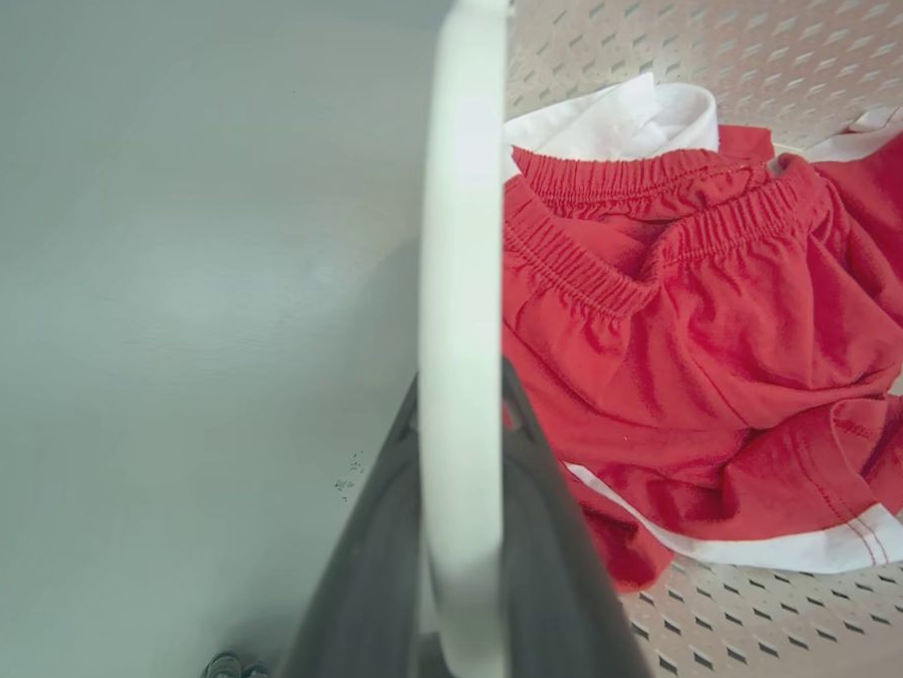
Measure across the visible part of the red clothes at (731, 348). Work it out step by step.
Actual span ≈ 19.0 cm
Edge pixels: (719, 562), (745, 127)
Span in pixels = √((745 - 719)² + (562 - 127)²) = 436 px
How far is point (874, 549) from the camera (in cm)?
19.0
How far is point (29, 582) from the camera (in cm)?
19.9
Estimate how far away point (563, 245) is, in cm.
16.7
